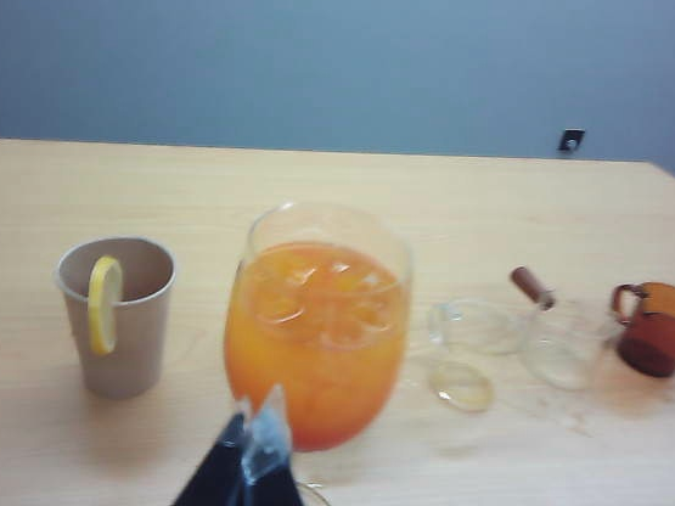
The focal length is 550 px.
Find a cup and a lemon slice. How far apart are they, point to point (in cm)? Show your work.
Cup: at (124, 372), depth ≈ 36.5 cm
Lemon slice: at (105, 287), depth ≈ 31.2 cm
Offset in the image plane ≈ 6.3 cm
Depth offset = 36.5 - 31.2 = 5.3 cm
Distance = √(offset in the image plane² + depth offset²) = √(6.3² + 5.3²) = 8.2 cm
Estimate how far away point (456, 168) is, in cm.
81.7
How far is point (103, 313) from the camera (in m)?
0.308
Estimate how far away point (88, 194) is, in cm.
62.1
